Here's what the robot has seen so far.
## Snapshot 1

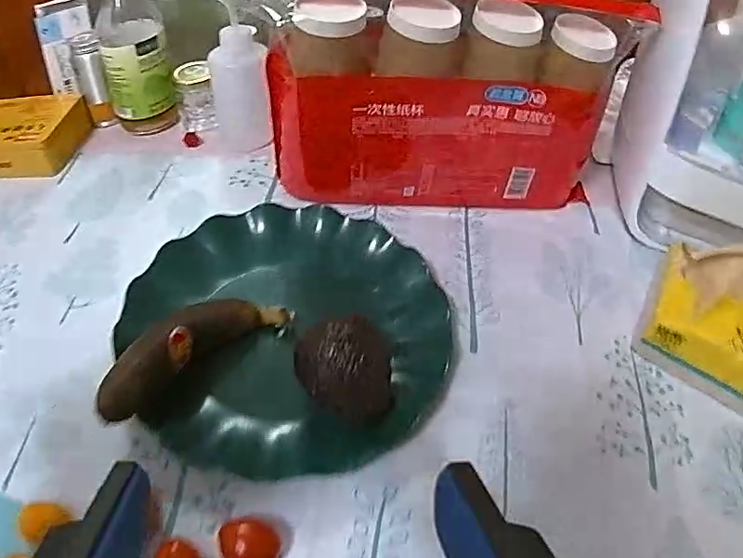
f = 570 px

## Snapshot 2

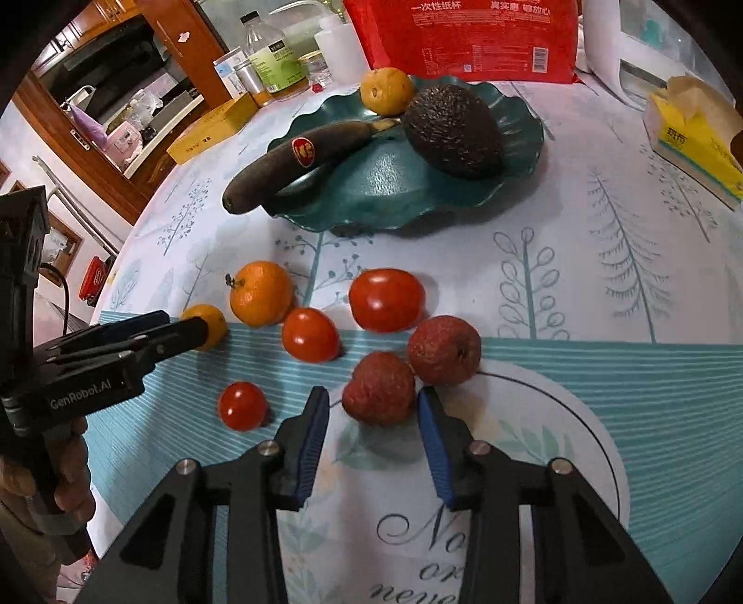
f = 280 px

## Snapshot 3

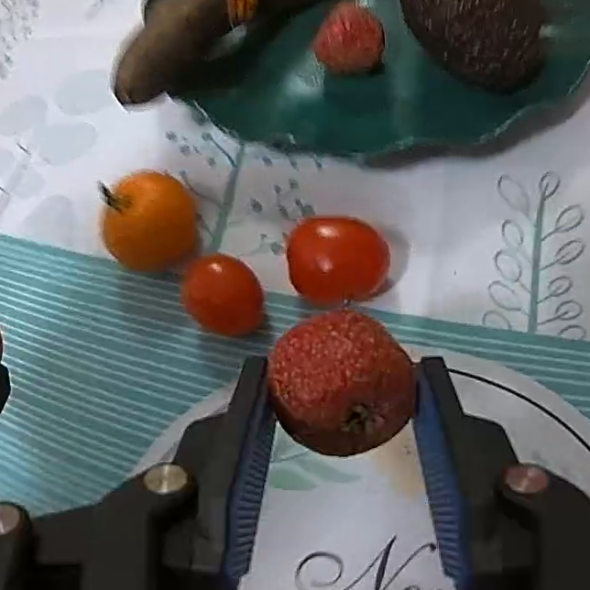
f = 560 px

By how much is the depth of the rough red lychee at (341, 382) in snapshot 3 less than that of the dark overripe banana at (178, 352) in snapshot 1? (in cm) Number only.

25.5

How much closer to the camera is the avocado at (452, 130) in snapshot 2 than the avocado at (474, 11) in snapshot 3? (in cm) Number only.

7.2

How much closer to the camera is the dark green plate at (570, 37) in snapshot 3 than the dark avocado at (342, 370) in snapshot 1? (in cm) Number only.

10.5

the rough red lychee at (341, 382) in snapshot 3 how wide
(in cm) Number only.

3.0

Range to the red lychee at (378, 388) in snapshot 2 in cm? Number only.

10.9

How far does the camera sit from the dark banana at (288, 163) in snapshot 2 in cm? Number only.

16.5

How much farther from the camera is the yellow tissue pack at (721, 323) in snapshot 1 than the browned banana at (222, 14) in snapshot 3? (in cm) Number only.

10.4

